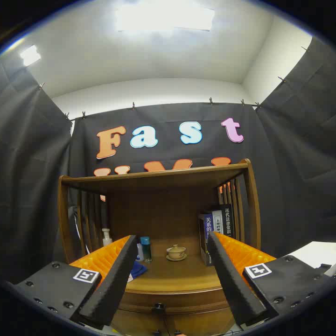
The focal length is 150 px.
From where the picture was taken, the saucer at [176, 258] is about 568 millimeters away.
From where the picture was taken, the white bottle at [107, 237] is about 600 millimeters away.
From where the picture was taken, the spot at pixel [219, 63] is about 2044 millimeters away.
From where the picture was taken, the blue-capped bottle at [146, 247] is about 593 millimeters away.
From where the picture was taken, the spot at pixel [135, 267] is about 398 millimeters away.
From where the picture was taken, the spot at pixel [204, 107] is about 1562 millimeters away.
